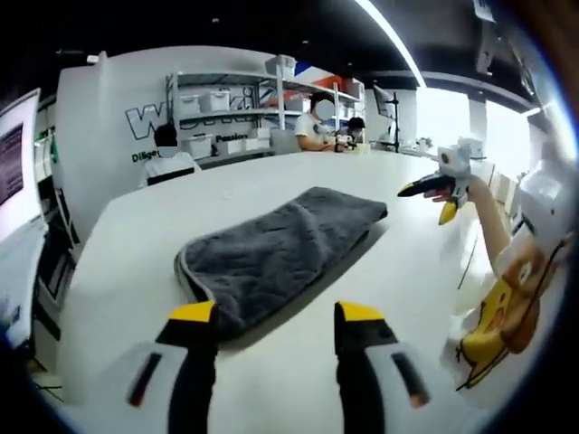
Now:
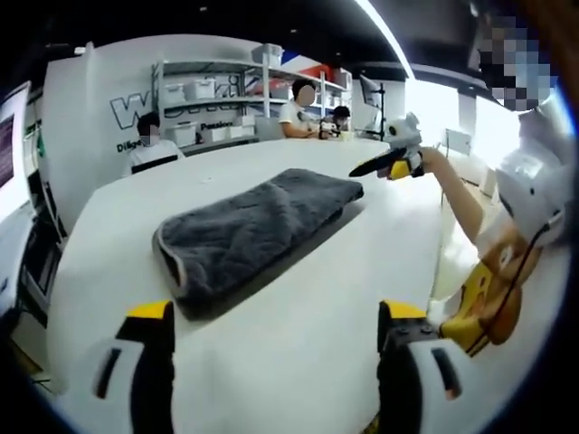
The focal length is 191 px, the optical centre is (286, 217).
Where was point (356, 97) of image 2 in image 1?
[370, 107]
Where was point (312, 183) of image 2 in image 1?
[337, 204]
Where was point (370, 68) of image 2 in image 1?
[381, 77]
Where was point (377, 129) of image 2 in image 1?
[392, 141]
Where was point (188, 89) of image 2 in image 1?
[203, 101]
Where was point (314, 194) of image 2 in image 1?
[341, 217]
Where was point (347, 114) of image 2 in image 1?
[362, 125]
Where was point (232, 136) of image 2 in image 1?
[248, 148]
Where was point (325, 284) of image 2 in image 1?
hidden
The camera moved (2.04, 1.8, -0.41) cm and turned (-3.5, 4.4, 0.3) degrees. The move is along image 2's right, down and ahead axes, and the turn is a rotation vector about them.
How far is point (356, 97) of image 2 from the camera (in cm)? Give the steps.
In image 1: (370, 107)
Lens distortion: too large to triangulate
Depth by eye ≈ 447.5 cm
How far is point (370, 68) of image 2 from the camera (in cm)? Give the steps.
In image 1: (381, 77)
Lens distortion: too large to triangulate
Depth by eye ≈ 393.5 cm
